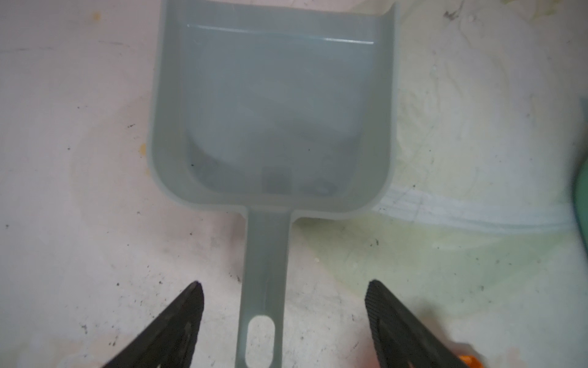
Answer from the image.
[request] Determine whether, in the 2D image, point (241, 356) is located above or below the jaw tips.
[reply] below
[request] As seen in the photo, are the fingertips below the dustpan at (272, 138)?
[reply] yep
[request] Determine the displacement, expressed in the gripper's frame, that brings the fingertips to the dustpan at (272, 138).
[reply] left 0.007 meters, up 0.052 meters, forward 0.058 meters
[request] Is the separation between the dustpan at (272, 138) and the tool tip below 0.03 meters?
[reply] nope
